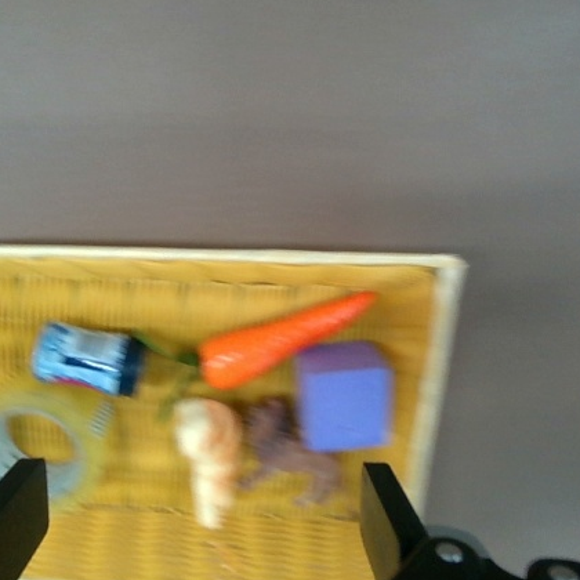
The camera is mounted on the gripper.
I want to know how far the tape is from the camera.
402 mm.

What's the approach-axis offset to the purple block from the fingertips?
218 mm.

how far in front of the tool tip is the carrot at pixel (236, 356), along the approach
241 mm.

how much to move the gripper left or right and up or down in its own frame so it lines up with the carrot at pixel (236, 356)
7 mm right / 27 mm down.

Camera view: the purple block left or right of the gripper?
Right.

